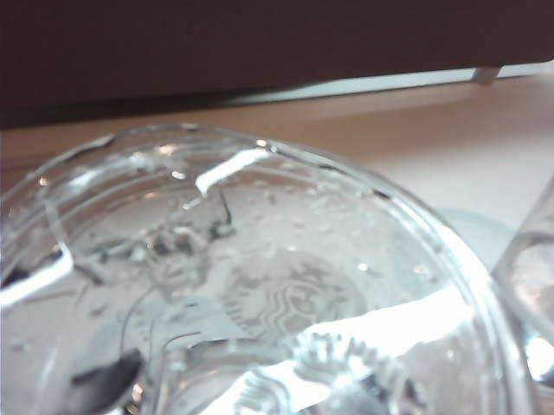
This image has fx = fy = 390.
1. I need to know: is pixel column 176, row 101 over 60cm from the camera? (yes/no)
no
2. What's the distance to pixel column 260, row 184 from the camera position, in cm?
It's about 23.9cm away.
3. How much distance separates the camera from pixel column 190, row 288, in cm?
That's 19.0cm.
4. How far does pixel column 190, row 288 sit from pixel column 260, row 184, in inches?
About 3.1in.
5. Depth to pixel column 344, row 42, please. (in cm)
Somewhere near 31.6cm.
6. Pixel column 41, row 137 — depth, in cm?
27.9cm.
